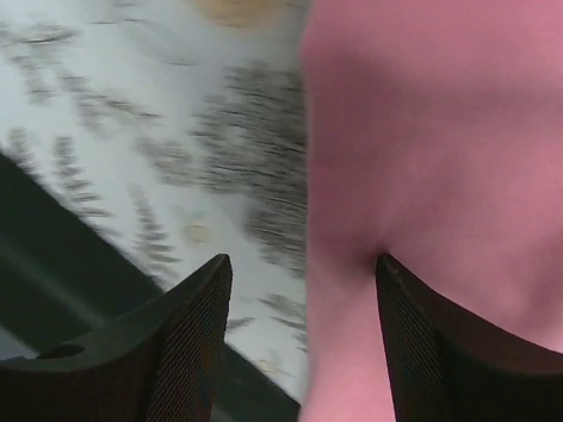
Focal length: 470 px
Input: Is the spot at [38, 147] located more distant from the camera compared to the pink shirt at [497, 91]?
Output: Yes.
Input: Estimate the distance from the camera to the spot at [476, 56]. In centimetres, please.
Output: Its depth is about 10.3 cm.
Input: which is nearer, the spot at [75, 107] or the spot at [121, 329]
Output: The spot at [121, 329] is the nearer one.
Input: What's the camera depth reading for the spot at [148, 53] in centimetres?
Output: Approximately 13.4 cm.
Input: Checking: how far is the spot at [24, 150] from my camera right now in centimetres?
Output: Roughly 17.6 cm from the viewpoint.
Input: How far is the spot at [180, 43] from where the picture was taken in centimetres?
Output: Roughly 12.8 cm from the viewpoint.
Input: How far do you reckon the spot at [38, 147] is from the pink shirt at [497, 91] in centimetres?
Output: Close to 15.4 cm.
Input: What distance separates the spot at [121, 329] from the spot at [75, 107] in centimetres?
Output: approx 9.5 cm
